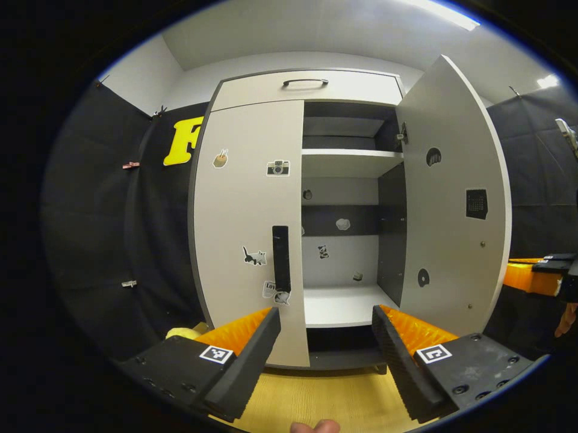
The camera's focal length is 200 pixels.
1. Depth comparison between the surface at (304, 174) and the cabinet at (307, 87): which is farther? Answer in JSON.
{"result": "surface at (304, 174)"}
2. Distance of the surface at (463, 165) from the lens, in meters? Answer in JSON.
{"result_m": 0.165}
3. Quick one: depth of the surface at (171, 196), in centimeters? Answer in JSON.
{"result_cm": 84.0}
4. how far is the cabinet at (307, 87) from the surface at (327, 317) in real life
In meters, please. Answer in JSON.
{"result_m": 0.690}
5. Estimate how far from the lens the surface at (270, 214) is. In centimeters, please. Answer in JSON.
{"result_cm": 39.9}
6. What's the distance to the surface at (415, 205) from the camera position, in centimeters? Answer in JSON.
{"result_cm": 32.1}
